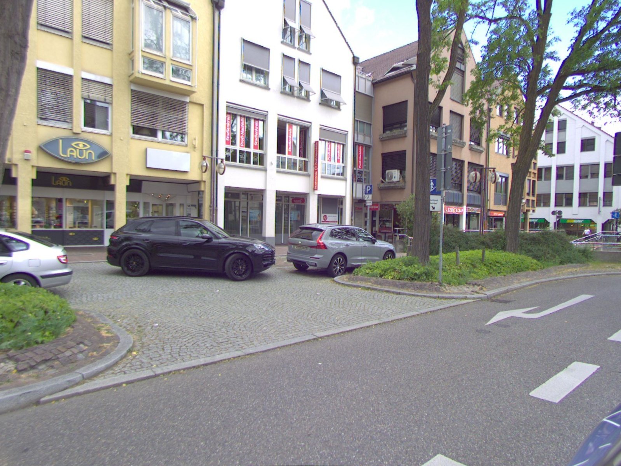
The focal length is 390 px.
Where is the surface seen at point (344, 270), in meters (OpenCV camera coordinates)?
(1.17, 1.23, 13.22)

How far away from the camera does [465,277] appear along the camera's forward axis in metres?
9.87

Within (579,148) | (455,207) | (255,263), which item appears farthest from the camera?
(579,148)

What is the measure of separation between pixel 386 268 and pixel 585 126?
166 ft

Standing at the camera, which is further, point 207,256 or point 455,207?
point 455,207

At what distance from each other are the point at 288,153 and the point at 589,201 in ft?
158

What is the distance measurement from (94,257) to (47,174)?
16.3ft

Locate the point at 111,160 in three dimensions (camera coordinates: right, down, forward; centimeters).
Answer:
(-811, -286, 1560)

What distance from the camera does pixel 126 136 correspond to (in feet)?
52.1

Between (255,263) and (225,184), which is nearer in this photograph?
(255,263)

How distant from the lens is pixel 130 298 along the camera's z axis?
8.20 metres

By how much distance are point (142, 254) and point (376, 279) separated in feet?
21.3

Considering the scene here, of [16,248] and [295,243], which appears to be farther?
[295,243]

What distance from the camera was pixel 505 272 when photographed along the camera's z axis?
11.5 metres

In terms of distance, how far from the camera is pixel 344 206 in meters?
25.0

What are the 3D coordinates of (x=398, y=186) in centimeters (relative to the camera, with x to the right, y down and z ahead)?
(606, -309, 2646)

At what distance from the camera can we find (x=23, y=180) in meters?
13.7

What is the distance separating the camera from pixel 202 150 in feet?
59.8

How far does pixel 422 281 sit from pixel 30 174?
1394cm

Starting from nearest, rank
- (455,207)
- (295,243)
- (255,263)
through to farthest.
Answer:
1. (255,263)
2. (295,243)
3. (455,207)

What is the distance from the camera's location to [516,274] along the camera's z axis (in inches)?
442

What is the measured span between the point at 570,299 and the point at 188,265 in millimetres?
9402

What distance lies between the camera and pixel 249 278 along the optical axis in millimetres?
11283
